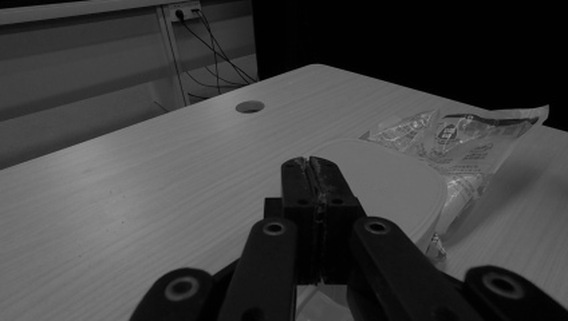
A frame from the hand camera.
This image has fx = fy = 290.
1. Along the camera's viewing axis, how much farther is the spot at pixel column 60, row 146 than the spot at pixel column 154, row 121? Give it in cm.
117.7
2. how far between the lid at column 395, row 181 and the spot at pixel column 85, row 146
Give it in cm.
41.8
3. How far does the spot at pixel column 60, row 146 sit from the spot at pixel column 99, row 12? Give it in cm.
87.9
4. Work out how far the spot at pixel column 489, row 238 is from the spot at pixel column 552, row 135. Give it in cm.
23.5
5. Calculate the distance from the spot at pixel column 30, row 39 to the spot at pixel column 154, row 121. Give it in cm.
111.0
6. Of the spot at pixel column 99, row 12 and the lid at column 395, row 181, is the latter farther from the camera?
No
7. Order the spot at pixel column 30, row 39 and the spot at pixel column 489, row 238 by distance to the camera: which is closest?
spot at pixel column 489, row 238
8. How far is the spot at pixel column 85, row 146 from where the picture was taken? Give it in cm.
40.2
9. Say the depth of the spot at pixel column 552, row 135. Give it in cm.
37.5
